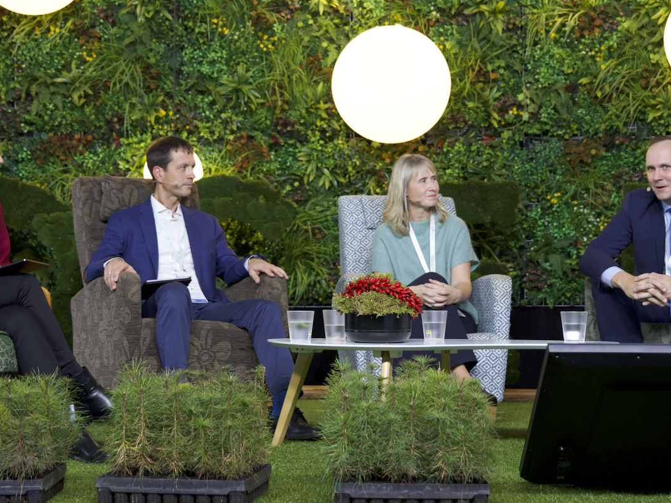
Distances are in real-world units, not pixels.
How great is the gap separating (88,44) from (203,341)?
7.66 ft

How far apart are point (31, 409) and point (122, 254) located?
1.41 meters

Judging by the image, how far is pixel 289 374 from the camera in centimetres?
372

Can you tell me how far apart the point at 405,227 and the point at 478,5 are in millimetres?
1859

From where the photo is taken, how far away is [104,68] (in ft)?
17.7

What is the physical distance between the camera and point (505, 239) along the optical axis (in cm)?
537

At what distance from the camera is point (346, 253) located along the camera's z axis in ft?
14.4

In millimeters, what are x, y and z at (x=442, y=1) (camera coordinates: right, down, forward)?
(563, -1316, 5373)

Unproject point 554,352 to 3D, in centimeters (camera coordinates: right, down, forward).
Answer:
(47, 22, 226)

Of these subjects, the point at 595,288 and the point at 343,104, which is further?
the point at 343,104

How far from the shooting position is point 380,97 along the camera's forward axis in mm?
4925

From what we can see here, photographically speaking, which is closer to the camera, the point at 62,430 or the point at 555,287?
the point at 62,430

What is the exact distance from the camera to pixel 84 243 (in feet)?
13.3

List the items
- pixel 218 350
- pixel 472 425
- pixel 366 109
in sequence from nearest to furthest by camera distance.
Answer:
1. pixel 472 425
2. pixel 218 350
3. pixel 366 109

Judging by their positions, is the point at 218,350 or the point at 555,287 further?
the point at 555,287

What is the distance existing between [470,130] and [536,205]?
0.52m

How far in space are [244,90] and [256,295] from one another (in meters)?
1.70

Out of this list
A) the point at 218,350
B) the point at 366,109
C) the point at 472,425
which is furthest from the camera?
the point at 366,109

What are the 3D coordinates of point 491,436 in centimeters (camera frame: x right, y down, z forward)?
(37, 43, 246)

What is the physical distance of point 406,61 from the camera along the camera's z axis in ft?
16.1

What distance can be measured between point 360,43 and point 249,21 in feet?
2.49

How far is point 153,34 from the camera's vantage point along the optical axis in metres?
5.41

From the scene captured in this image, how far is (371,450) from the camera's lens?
2.42 meters
